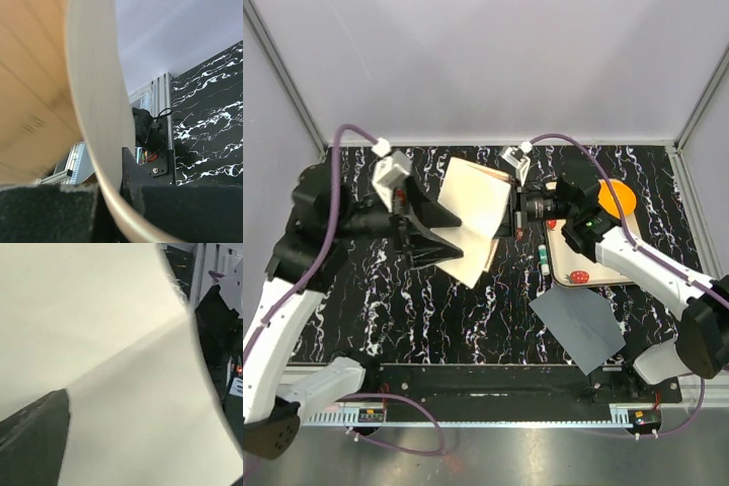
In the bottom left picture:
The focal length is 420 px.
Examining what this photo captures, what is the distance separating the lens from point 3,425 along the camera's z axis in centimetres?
11.4

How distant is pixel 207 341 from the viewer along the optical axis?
63.6 centimetres

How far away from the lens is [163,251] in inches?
32.82

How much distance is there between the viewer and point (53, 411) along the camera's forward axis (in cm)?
13.6

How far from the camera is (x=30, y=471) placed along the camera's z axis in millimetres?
118

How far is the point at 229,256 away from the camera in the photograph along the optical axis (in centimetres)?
87.4

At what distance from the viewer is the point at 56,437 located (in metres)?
0.14

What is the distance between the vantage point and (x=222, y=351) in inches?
24.76

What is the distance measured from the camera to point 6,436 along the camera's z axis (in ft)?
0.35
